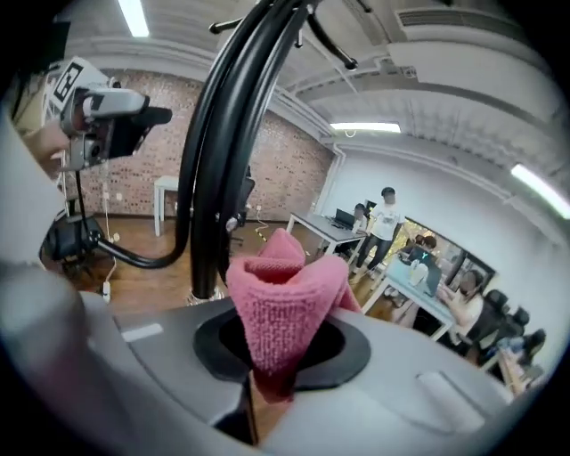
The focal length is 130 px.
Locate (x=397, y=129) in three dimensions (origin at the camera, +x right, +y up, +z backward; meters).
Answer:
(1.487, 1.254, -1.250)

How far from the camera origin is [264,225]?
9.914 feet

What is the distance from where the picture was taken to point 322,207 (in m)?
3.833

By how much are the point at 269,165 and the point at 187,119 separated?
5.497ft

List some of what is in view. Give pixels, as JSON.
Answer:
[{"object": "folded cloth", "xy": [283, 303]}, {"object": "pole", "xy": [219, 177]}]

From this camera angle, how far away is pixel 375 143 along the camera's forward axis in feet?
6.929

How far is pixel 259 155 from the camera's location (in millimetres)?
2410

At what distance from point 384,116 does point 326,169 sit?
1.996m

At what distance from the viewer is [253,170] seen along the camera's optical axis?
8.172 ft

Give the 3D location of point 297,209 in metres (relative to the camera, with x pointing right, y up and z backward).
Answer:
(0.331, 0.385, -3.618)

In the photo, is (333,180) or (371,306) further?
(333,180)

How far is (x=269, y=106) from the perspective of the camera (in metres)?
1.978

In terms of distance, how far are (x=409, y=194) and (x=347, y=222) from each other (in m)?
1.788

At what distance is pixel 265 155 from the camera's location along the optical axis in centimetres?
247.8

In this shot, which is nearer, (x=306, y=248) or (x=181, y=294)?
(x=181, y=294)

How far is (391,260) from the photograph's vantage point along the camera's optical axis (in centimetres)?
123.3

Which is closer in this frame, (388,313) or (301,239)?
(388,313)

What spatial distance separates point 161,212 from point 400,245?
4623mm
